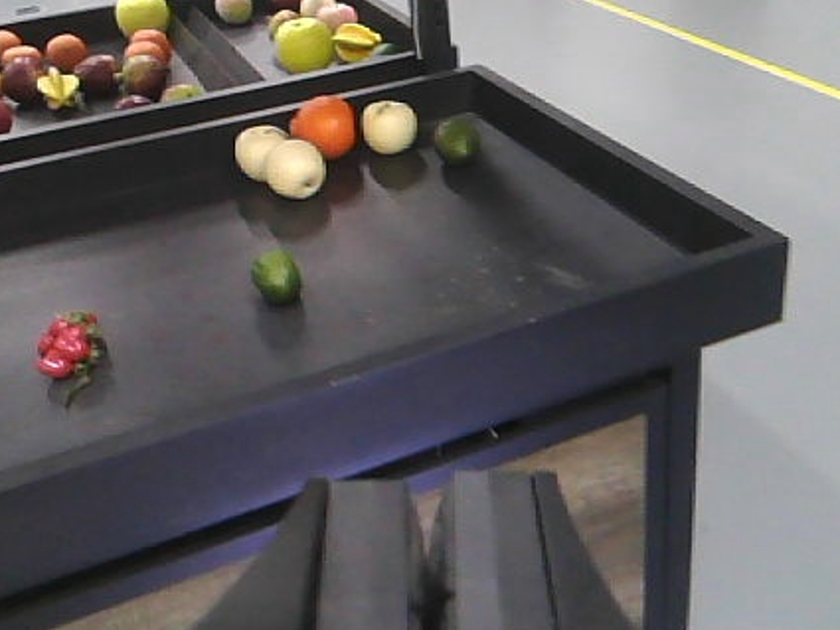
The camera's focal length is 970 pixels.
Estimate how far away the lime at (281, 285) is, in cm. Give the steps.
Actual size: about 6.5 cm
Edges: (265, 252), (291, 305)
Size in the image = sqrt((291 - 265)^2 + (305 - 252)^2) = 59 px
Depth = focal length * actual size / size in the image = 970 * 6.5 / 59 = 106.9 cm
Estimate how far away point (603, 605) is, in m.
0.097
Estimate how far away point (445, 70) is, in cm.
151.5
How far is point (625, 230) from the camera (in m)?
1.146
